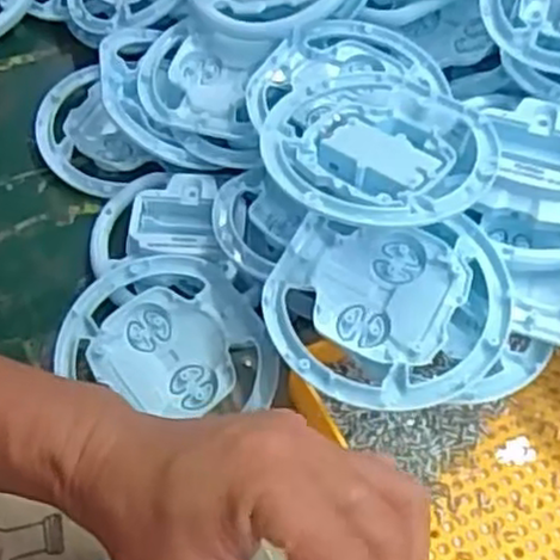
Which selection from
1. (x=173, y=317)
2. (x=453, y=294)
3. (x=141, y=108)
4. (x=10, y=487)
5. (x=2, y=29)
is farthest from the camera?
(x=2, y=29)

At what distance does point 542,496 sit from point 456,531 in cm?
4.5

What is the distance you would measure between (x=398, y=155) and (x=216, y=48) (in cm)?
14.3

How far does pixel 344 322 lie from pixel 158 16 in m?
0.240

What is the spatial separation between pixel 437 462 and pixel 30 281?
226mm

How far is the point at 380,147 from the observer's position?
0.404m

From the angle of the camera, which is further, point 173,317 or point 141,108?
point 141,108

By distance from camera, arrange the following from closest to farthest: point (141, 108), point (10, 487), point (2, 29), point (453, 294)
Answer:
point (10, 487) → point (453, 294) → point (141, 108) → point (2, 29)

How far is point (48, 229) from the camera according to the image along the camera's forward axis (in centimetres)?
45.7

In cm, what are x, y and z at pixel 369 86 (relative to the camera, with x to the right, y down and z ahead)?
(4.4, -9.7, 42.3)

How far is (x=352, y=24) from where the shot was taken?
46.9cm

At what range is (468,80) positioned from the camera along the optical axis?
460 mm

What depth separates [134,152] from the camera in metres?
0.484

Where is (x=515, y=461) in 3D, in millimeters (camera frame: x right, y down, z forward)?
(105, 82, 394)

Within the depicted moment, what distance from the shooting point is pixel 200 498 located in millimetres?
253

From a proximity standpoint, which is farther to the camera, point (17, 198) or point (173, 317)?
point (17, 198)

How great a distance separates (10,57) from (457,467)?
376mm

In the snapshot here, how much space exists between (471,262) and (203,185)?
0.148m

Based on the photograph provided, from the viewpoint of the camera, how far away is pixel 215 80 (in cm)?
47.1

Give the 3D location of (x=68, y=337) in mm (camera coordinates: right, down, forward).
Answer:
(-104, 28, 406)

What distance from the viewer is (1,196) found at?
1.546 feet

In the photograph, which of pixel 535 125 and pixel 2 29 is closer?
pixel 535 125

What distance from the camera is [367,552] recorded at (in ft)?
0.842
